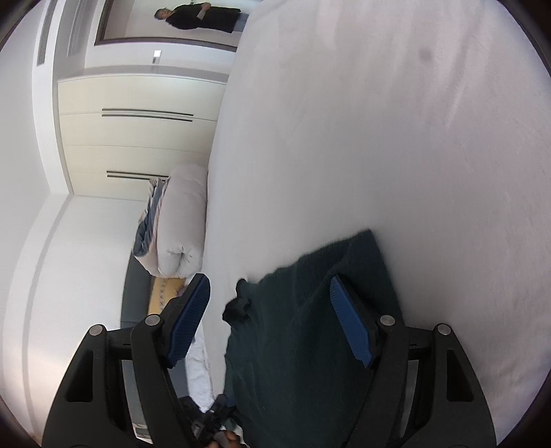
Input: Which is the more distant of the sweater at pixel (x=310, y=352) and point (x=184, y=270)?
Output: Point (x=184, y=270)
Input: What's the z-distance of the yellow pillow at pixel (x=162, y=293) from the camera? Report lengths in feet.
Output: 5 ft
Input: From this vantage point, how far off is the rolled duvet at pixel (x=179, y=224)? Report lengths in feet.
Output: 4 ft
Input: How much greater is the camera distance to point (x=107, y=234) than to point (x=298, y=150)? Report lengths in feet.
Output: 6 ft
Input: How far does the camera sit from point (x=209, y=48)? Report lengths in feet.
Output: 5 ft
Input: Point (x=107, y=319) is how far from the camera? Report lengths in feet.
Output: 5 ft
